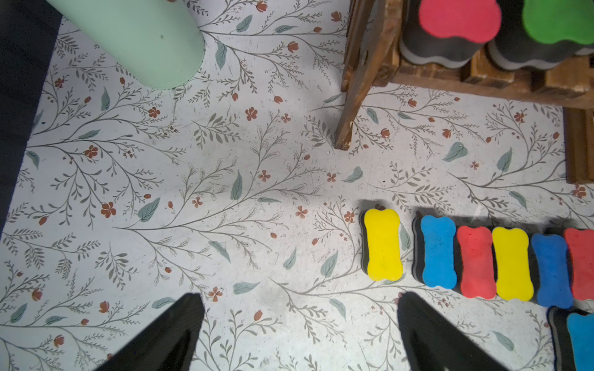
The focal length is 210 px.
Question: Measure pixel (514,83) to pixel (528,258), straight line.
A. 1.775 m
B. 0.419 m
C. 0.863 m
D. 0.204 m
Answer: D. 0.204 m

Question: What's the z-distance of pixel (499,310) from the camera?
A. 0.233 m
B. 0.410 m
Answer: A. 0.233 m

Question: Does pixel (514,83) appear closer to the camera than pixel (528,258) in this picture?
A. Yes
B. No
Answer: A. Yes

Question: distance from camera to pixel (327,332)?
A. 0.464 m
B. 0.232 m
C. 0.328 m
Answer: B. 0.232 m

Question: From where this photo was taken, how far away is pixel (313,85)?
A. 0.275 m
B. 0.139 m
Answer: A. 0.275 m

